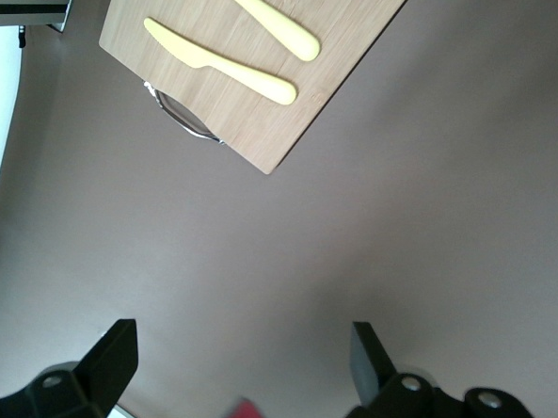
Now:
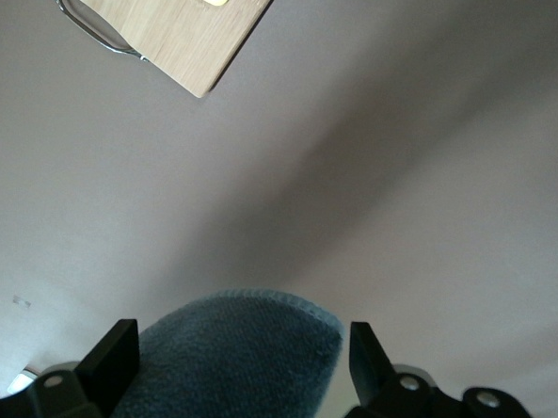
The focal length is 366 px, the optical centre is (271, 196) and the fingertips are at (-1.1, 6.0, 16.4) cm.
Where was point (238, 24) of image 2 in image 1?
[302, 118]
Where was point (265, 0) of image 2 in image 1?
[325, 100]
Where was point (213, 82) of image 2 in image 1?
[279, 161]
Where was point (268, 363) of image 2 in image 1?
out of view
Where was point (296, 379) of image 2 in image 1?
out of view
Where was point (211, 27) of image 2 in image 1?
[279, 120]
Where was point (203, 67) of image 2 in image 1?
[272, 150]
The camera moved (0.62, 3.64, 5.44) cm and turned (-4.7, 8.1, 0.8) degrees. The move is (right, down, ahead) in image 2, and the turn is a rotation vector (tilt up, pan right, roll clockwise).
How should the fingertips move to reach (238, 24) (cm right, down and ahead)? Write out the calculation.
In image 1: (302, 118)
Lens distortion: small
Without the rotation = (302, 118) rotated by (4.7, -8.1, -0.8) degrees = (249, 86)
Parallax in y = 86 − 24 = 62 px
Pixels from centre = 86 − 196 = -110 px
Depth = (focal length × move down − pixels from centre × move ahead) / parallax = (366 × 3.64 − (-110) × 5.44) / 62 = (1332.24 − (-598.4)) / 62 = 1930.64 / 62 = 31.1 cm
Right of the camera = (x − centre x) × depth / focal length = (238 − 271) × 31.1 / 366 = -2.8 cm
Down from the camera = (y − centre y) × depth / focal length = (24 − 196) × 31.1 / 366 = -14.6 cm
From the fingertips = (right, down, depth) − fingertips = (-2.8, -14.6, 31.1) − (-1.1, 6.0, 16.4) = (-1.7, -20.6, 14.7) cm
Between the fingers? no
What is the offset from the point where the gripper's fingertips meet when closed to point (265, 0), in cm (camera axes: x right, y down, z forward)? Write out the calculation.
In image 1: (325, 100)
Lens distortion: small
Without the rotation = (325, 100) rotated by (4.7, -8.1, -0.8) degrees = (272, 68)
Parallax in y = 68 − 0 = 68 px
Pixels from centre = 68 − 196 = -128 px
Depth = (focal length × move down − pixels from centre × move ahead) / parallax = (366 × 3.64 − (-128) × 5.44) / 68 = (1332.24 − (-696.32)) / 68 = 2028.56 / 68 = 29.8 cm
Right of the camera ≈ -0.5 cm
Down from the camera ≈ -16.1 cm
From the fingertips = (right, down, depth) − fingertips = (-0.5, -16.1, 29.8) − (-1.1, 6.0, 16.4) = (0.6, -22.1, 13.4) cm
Between the fingers? no
